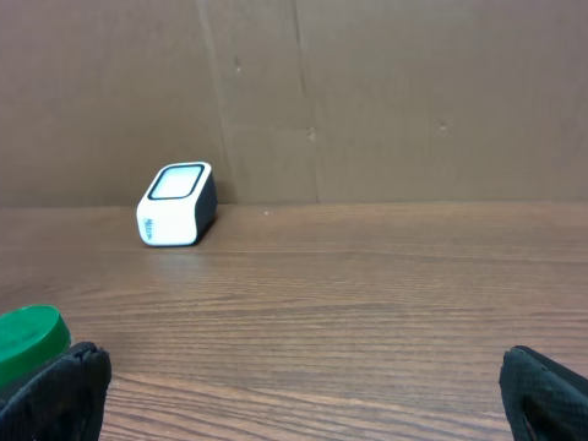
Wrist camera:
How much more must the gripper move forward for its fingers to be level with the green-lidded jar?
roughly 150 mm
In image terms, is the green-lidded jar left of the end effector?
yes
